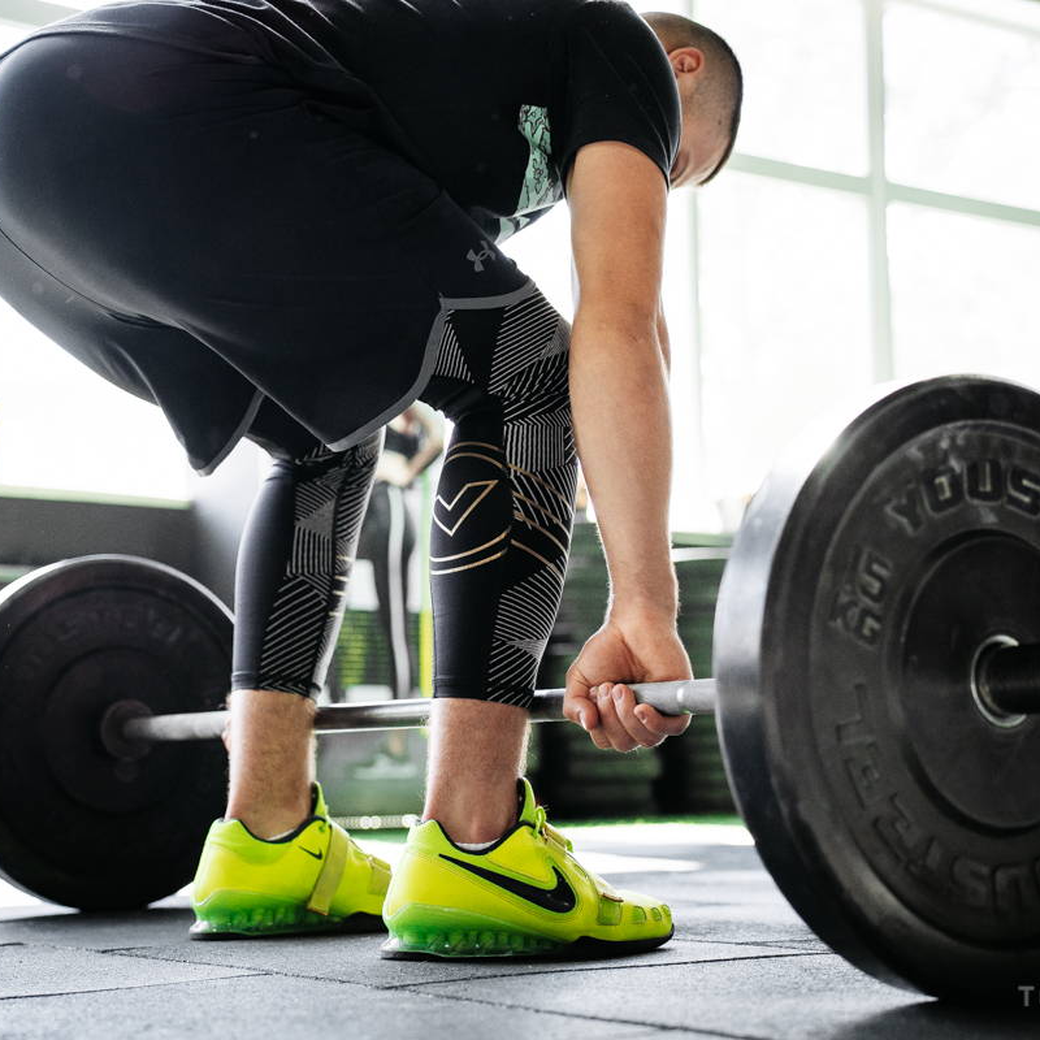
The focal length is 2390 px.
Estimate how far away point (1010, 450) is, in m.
2.058
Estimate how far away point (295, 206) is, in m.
2.399
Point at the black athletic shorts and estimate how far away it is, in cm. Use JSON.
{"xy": [207, 234], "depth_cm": 242.5}
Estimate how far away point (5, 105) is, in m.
2.481
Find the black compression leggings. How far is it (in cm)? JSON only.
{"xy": [467, 515], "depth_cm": 246.6}
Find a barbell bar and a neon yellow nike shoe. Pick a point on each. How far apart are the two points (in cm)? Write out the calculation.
Barbell bar: at (839, 703), depth ≈ 194.6 cm
Neon yellow nike shoe: at (511, 898), depth ≈ 236.9 cm
Gap across the image ≈ 34.2 cm
Depth gap = 236.9 - 194.6 = 42.3 cm
Distance = √(gap across the image² + depth gap²) = √(34.2² + 42.3²) = 54.4 cm
